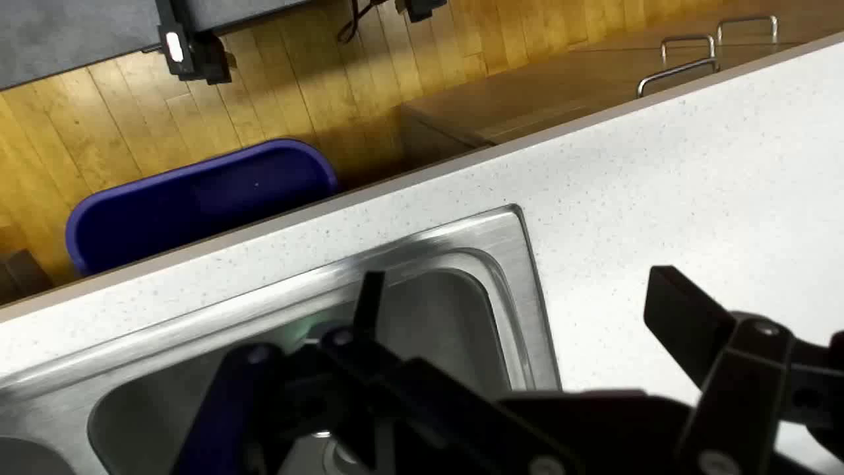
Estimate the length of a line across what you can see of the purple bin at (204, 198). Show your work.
Physical size: about 37.4 cm
Opposite edges: (66, 243), (325, 157)
Size in pixels = sqrt((325 - 66)^2 + (243 - 157)^2) = 273 px
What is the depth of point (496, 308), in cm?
44.8
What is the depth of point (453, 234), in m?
0.408
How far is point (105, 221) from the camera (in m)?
0.734
